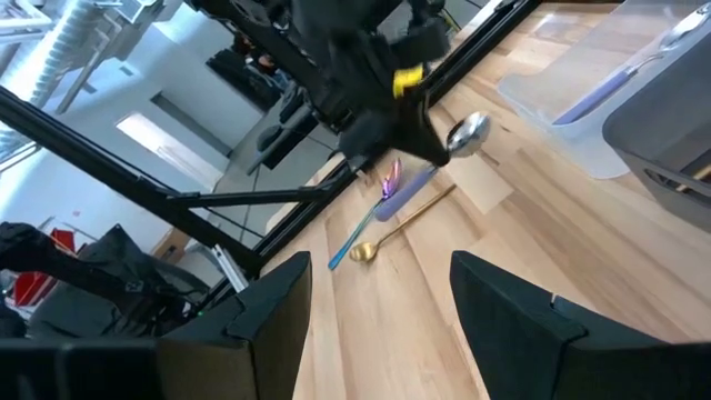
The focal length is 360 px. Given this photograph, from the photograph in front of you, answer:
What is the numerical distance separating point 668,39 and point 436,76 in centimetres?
36.7

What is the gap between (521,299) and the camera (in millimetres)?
74

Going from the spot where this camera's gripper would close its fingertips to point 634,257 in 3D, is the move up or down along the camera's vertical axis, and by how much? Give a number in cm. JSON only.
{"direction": "down", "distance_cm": 2.2}

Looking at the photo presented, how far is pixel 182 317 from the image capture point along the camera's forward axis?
83.1 cm

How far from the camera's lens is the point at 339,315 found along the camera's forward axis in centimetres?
48.2

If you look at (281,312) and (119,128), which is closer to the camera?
(281,312)

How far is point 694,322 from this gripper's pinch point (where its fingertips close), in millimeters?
238

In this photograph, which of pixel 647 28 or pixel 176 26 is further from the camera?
pixel 176 26

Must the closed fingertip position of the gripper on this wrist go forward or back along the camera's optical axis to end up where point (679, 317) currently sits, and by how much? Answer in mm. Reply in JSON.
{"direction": "forward", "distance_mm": 119}

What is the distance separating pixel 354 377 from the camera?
1.297 feet

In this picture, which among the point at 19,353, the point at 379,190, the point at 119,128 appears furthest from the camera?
the point at 119,128

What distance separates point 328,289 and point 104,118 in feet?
17.578

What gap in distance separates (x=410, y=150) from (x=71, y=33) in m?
5.070

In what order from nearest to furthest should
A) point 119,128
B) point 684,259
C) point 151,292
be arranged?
point 684,259, point 151,292, point 119,128

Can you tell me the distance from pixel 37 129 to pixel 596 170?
78.3 centimetres

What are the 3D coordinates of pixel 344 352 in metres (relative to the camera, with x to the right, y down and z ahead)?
(-0.009, 0.180, 0.430)

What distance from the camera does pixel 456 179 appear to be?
1.565 feet

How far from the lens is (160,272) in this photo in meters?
1.630

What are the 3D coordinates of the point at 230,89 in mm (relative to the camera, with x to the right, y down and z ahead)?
(-1767, -1641, 5216)

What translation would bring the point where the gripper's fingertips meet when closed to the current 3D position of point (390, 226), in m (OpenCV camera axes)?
(0.045, 0.016, 0.414)

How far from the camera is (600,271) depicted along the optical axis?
278 mm

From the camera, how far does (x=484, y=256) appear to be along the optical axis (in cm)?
36.9

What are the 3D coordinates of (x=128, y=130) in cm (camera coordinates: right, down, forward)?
(-299.7, -96.2, 478.4)

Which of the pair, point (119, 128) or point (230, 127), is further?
point (230, 127)

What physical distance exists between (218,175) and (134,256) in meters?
3.798

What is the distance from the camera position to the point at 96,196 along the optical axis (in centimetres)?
421.9

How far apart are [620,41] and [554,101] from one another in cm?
8.9
